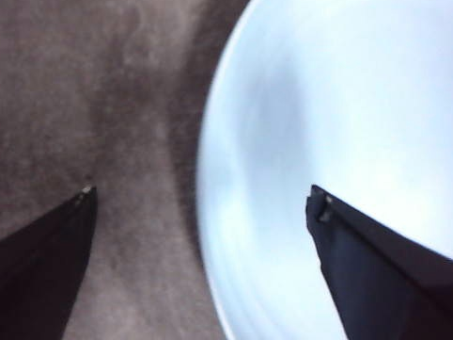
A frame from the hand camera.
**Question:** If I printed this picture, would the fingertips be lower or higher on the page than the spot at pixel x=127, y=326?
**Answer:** Higher

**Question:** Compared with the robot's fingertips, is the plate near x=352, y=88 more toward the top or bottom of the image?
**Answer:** Top

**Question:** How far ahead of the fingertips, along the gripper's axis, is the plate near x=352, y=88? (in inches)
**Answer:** 1.7in

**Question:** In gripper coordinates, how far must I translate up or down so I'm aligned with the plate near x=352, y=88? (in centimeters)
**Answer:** Up by 2.3cm

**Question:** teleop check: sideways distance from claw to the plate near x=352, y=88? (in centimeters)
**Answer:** Right by 5.8cm

